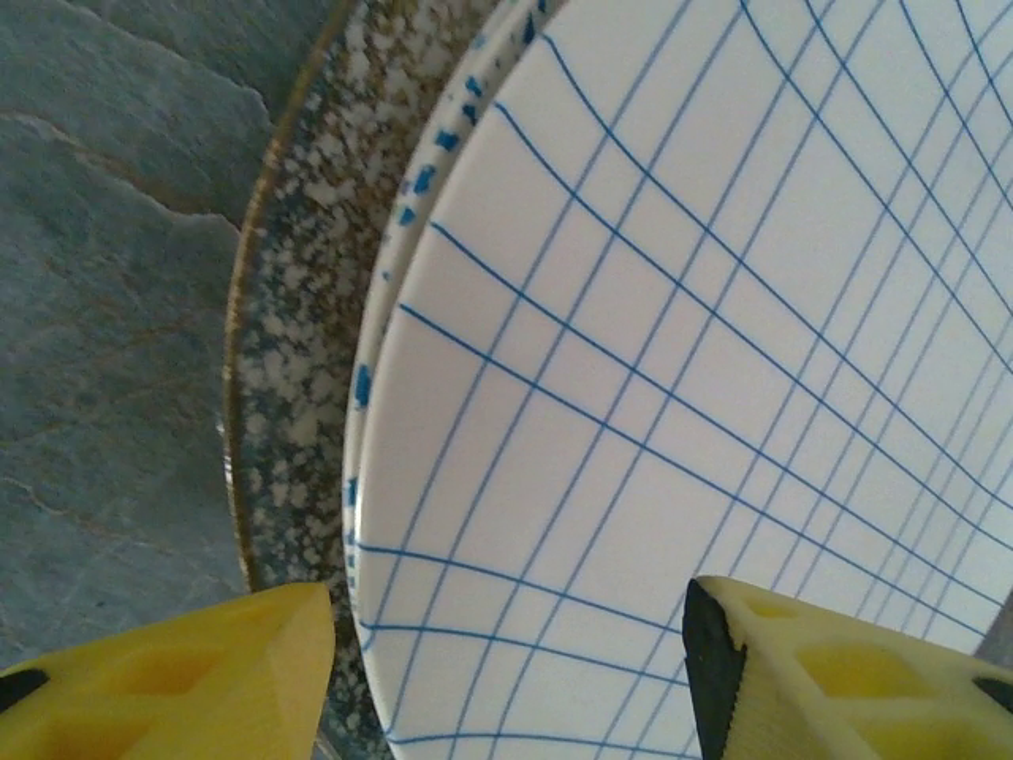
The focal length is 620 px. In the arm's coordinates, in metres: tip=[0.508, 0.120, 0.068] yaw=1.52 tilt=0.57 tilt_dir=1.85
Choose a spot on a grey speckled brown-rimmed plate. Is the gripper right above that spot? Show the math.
Grey speckled brown-rimmed plate: at (301, 315)
Where the gripper would land: (442, 545)
Gap right in the image ≈ -0.018 m
Gap up in the image ≈ 0.042 m
Image right, in the arm's axes = (cos(yaw), sin(yaw)) = (cos(1.52), sin(1.52)) = (0.051, 0.999)
Image up, in the arm's axes = (-sin(yaw), cos(yaw)) = (-0.999, 0.051)
Move = gap right × image right + gap up × image up = -0.018 × (0.051, 0.999) + 0.042 × (-0.999, 0.051) = (-0.043, -0.016) m
Goal = tip + move = (0.508, 0.120) + (-0.043, -0.016) = (0.465, 0.104) m
Distance to move = √((-0.043)² + (-0.016)²) = 0.046 m
Lined up (within 0.02 m)? 0.046 ≥ 0.02, so no
